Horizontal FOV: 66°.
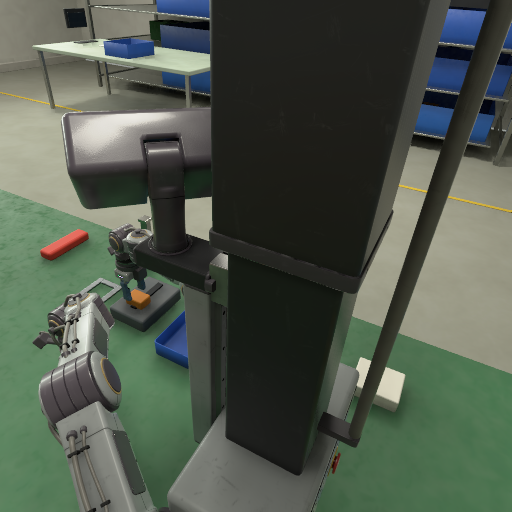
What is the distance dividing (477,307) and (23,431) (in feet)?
8.708

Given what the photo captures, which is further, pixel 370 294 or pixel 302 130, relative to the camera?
pixel 370 294

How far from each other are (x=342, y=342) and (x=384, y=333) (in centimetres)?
7.9

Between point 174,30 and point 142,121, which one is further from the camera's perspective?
point 174,30

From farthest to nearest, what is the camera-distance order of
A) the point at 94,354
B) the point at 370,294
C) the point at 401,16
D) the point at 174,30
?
the point at 174,30
the point at 370,294
the point at 94,354
the point at 401,16

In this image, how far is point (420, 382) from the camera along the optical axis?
3.442ft

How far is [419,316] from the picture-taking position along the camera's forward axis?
2.524m

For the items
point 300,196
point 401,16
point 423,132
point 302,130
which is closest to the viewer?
point 401,16

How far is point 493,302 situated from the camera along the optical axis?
2.679 m

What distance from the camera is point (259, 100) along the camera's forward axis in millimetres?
254

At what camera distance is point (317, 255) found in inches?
11.55

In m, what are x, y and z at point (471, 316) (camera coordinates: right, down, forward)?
(1.396, 0.392, 2.550)

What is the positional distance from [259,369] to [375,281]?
8.328ft

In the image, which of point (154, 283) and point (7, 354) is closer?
point (7, 354)

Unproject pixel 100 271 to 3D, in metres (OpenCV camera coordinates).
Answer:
(-0.539, 0.054, 1.366)

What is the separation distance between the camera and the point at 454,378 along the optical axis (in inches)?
41.97

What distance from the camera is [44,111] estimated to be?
18.766ft

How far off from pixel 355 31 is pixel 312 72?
31 mm

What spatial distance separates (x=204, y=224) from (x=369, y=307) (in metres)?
1.523

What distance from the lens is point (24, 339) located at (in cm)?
109.8

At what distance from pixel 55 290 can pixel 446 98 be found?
6.545 meters

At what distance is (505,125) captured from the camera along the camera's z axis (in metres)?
6.182

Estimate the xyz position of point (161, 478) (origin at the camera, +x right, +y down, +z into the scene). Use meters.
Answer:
(-0.195, 0.460, 0.814)
